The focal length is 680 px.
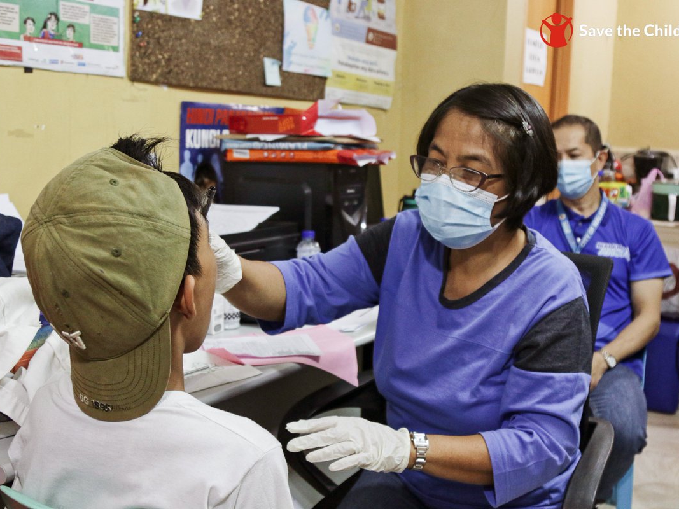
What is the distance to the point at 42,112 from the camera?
182 cm

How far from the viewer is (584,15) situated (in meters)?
3.83

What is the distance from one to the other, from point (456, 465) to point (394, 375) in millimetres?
282

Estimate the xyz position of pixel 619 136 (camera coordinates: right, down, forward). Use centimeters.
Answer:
(181, -76, 440)

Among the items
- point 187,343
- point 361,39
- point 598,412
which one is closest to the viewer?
point 187,343

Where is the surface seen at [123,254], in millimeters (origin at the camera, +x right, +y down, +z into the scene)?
(-248, 0, 783)

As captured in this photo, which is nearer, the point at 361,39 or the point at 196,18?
the point at 196,18

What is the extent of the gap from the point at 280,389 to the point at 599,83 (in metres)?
3.04

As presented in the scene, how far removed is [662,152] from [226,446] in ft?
12.2

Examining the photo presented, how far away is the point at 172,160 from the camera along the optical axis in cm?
219

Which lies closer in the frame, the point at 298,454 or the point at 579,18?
the point at 298,454

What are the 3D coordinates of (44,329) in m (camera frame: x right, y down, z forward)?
(-0.55, 0.14, 1.28)

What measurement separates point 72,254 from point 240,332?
105cm

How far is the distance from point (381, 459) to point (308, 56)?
6.32ft

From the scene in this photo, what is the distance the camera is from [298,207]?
7.17 ft

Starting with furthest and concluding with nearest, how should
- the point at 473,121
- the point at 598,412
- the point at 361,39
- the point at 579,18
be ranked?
the point at 579,18 → the point at 361,39 → the point at 598,412 → the point at 473,121

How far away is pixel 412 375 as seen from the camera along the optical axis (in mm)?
1361

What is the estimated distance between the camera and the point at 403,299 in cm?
142

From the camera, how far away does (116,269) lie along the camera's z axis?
78cm

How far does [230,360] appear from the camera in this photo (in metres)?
1.56

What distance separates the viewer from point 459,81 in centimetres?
316

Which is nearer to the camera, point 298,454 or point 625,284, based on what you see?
point 298,454

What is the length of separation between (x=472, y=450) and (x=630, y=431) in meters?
0.97
